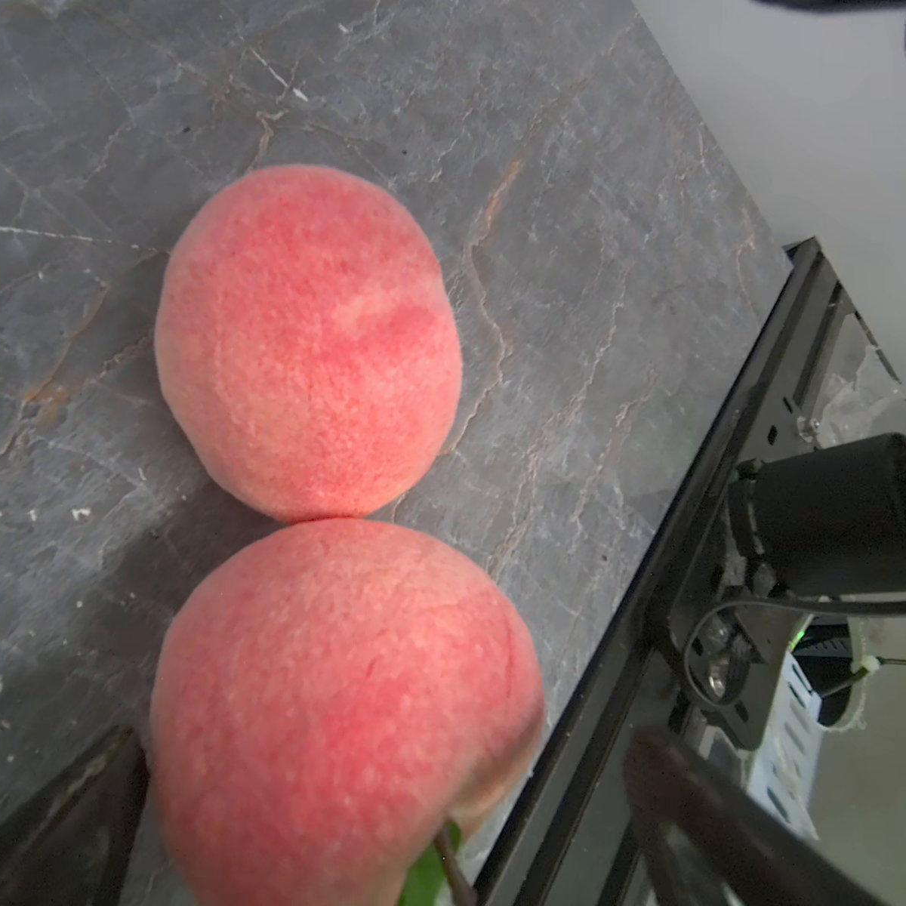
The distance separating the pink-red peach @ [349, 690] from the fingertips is 0.022m.
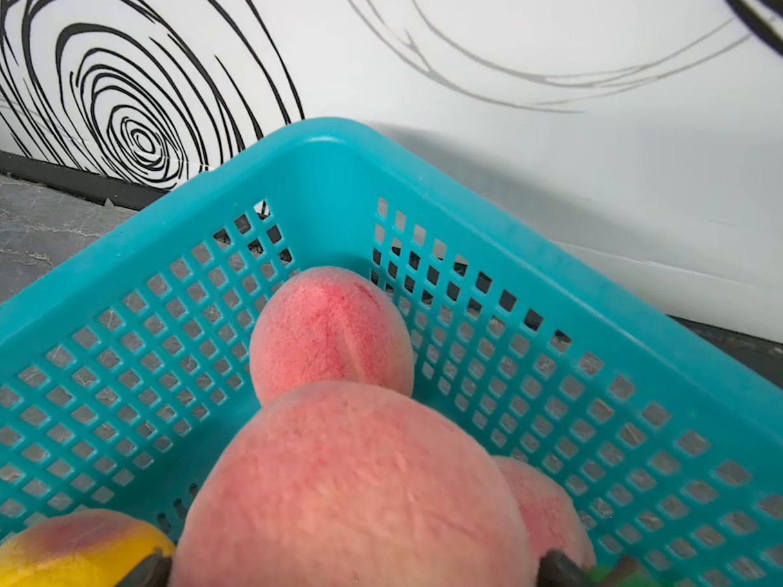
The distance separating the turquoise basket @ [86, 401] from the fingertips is 0.136m.
